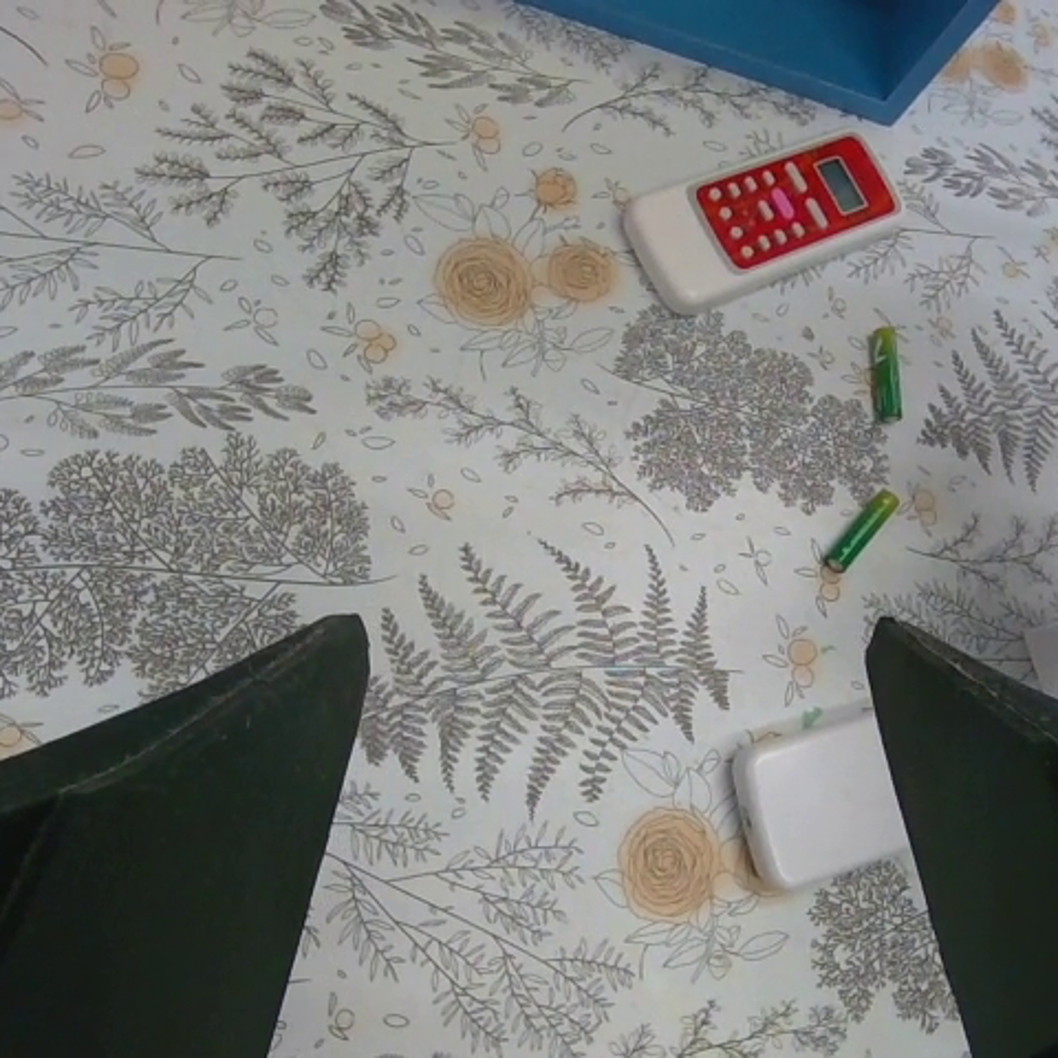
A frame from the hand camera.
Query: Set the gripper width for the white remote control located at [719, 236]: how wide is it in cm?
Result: 5.1 cm
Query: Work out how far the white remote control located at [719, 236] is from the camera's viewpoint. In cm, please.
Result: 36.6 cm
